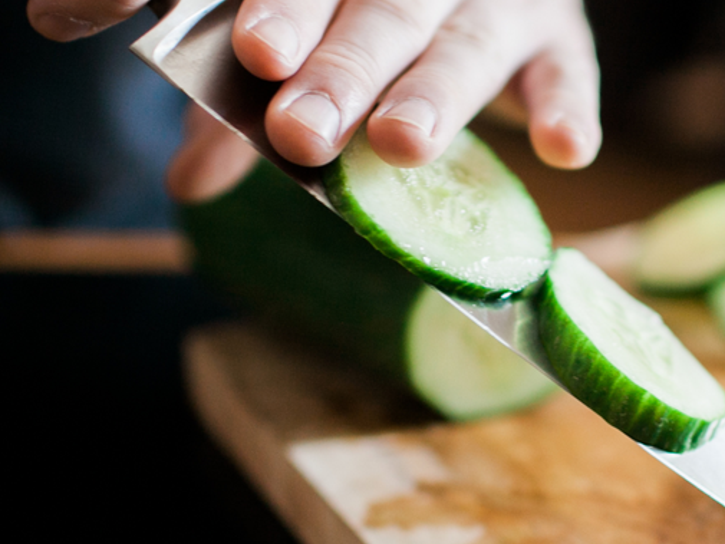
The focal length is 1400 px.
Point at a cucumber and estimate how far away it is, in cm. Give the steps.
Location: (349, 297)
Edge pixels: (191, 204), (526, 404)
Span in the image = sqrt((526 - 191)^2 + (404 - 204)^2) = 390 px
True span ≈ 9.7 cm
Depth = focal length * true span / span in the image = 1400 * 9.7 / 390 = 34.8 cm
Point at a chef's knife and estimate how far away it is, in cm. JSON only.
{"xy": [513, 322], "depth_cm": 27.8}
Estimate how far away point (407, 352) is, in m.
0.333
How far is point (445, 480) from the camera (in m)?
0.320
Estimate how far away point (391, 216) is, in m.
0.267
